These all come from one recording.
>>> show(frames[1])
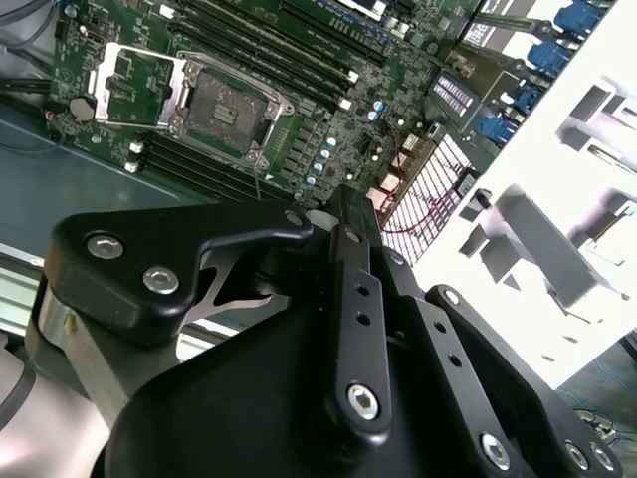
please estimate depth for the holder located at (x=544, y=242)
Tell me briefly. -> Close to 334mm.
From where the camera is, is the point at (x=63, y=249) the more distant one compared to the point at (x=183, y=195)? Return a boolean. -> False
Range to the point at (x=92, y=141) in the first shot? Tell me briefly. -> Roughly 357mm from the viewpoint.
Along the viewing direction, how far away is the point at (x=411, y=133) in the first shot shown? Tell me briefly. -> Its depth is about 330mm.
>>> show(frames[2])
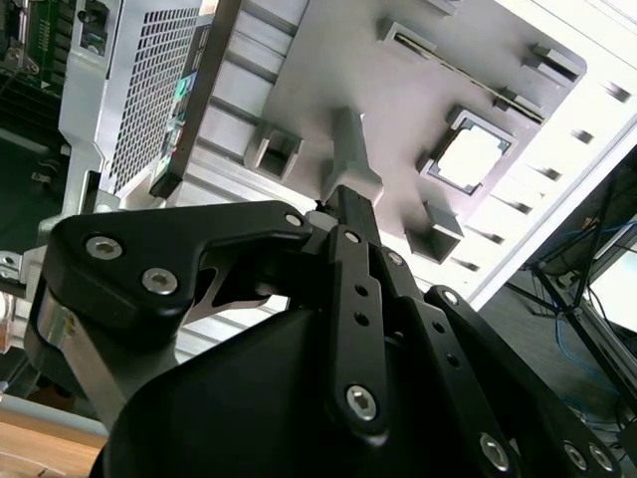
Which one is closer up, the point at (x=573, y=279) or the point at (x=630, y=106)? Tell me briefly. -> The point at (x=630, y=106) is in front.
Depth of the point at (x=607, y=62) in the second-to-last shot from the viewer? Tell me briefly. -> About 170mm.
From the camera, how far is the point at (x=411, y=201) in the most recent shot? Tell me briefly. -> It's 376mm away.
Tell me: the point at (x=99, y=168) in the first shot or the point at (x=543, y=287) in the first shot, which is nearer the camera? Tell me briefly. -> I'd say the point at (x=99, y=168) in the first shot.
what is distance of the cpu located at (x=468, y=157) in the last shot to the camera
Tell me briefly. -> Estimated at 335mm.
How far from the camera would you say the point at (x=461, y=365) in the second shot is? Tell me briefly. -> Maybe 84mm.
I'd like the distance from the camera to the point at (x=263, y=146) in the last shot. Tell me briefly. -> Roughly 311mm from the viewpoint.
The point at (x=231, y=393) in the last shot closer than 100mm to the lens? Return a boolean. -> True
